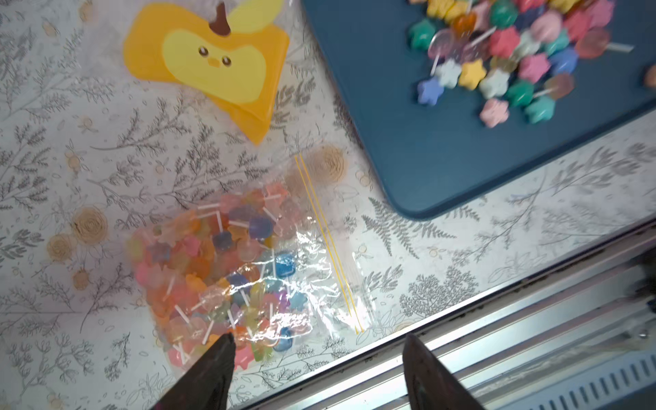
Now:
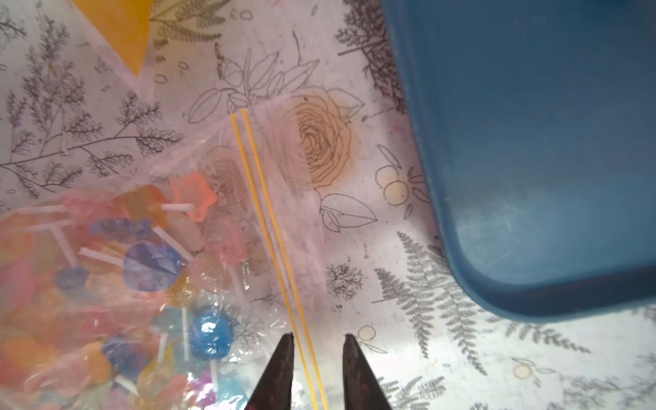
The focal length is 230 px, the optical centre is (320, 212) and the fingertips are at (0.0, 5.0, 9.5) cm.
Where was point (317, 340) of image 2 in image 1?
[339, 257]
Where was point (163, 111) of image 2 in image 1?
[258, 158]
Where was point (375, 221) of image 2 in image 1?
[358, 194]
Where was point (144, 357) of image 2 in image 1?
[252, 280]
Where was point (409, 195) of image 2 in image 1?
[370, 181]
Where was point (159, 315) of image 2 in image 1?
[261, 254]
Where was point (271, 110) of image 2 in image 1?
[308, 153]
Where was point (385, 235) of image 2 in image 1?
[363, 199]
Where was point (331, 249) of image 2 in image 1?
[341, 210]
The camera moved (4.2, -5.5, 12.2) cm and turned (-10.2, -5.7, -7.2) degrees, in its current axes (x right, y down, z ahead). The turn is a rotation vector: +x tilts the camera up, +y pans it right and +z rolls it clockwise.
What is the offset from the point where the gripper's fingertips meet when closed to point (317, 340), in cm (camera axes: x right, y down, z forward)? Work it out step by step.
In image 1: (339, 257)
Lens distortion: small
Corrected for the turn = (339, 257) rotated by (10.2, 5.7, 7.2) degrees = (358, 219)
Shift in y = 219 − 340 = -121 px
Pixels from centre = 219 − 212 = 7 px
Depth = (focal length × move down − pixels from centre × move ahead) ÷ shift = (230 × (-5.5) − 7 × 12.2) ÷ (-121) = (-1265 − 85.4) ÷ (-121) = -1350.4 ÷ (-121) = 11.2 cm
Right of the camera ≈ -0.1 cm
Down from the camera ≈ 5.8 cm
From the fingertips = (right, down, depth) − fingertips = (-0.1, 5.8, 11.2) − (0.0, 5.0, 9.5) = (-0.1, 0.8, 1.7) cm
Between the fingers? maybe
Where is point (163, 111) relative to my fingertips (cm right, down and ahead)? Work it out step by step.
In image 1: (258, 158)
Lens distortion: small
Corrected for the turn = (258, 158) rotated by (10.2, 5.7, 7.2) degrees = (289, 108)
Shift in x = 289 − 163 = 126 px
Pixels from centre = 289 − 320 = -31 px
Depth = (focal length × move right − pixels from centre × move ahead) ÷ shift = (230 × 4.2 − (-31) × 12.2) ÷ 126 = (966 − (-378.2)) ÷ 126 = 1344.2 ÷ 126 = 10.7 cm
Right of the camera ≈ -7.3 cm
Down from the camera ≈ -4.4 cm
From the fingertips = (right, down, depth) − fingertips = (-7.3, -4.4, 10.7) − (0.0, 5.0, 9.5) = (-7.3, -9.4, 1.2) cm
Between the fingers? no
